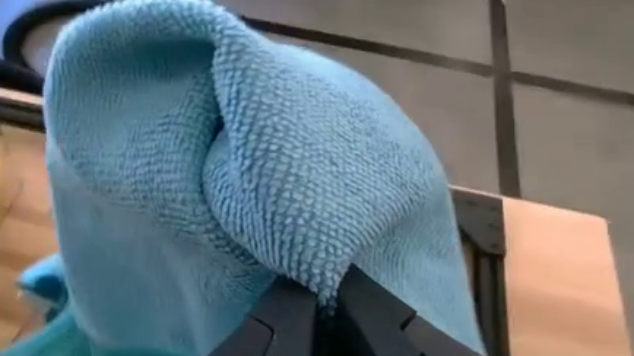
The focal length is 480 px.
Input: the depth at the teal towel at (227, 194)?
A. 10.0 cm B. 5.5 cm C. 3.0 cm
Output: A. 10.0 cm
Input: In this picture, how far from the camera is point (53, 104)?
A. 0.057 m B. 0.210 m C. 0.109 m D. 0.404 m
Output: C. 0.109 m
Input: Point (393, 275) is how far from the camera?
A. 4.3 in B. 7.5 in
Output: A. 4.3 in
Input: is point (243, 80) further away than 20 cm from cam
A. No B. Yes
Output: A. No
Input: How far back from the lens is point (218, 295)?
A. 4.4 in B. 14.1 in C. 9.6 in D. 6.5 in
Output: A. 4.4 in
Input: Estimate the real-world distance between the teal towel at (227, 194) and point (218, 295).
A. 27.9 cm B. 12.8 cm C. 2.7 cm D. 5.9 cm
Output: C. 2.7 cm
